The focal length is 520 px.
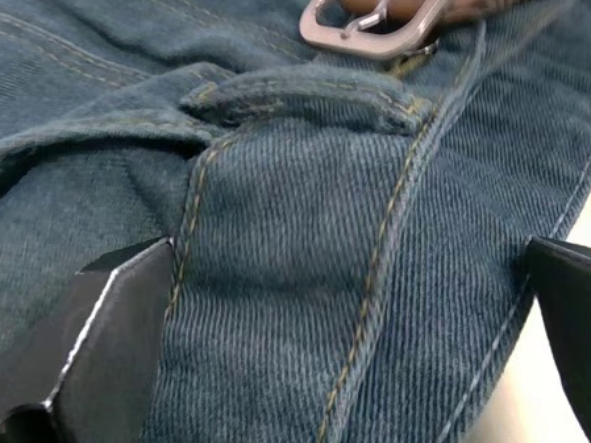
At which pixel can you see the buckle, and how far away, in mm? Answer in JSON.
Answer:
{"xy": [390, 4], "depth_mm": 140}

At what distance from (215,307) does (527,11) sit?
0.114 metres

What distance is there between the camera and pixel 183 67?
13.3 centimetres

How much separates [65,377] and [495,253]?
0.250ft

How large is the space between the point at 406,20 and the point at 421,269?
0.076m

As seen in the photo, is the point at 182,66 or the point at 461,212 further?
the point at 182,66

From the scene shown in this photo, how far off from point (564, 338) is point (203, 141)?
0.261 feet

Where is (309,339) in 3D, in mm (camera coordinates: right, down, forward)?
(2, 20, 90)

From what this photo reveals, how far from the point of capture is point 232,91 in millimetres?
116

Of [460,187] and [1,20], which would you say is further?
[1,20]

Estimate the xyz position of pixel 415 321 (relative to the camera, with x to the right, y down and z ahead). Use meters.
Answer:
(0.021, 0.017, 0.090)

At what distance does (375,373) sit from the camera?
86 mm

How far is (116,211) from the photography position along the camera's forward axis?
0.351 feet

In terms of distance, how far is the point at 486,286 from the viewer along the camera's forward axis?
94mm

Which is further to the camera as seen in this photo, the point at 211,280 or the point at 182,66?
the point at 182,66

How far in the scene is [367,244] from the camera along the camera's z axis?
0.091 m

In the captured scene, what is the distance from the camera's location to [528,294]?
0.314 feet

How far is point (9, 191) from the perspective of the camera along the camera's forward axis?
0.108m
